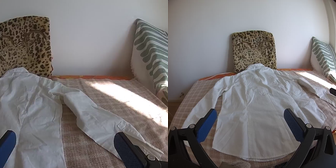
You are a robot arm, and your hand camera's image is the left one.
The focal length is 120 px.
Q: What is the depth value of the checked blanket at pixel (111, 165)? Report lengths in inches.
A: I'd estimate 8.1 inches.
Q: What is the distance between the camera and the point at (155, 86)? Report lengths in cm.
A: Roughly 57.5 centimeters from the viewpoint.
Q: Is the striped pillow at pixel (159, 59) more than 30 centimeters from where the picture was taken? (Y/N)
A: Y
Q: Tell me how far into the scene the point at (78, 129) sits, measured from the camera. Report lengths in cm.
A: It's 29.5 centimeters away.
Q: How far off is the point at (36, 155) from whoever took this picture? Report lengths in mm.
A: 205 millimeters, roughly.
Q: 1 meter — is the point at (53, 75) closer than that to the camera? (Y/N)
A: Y
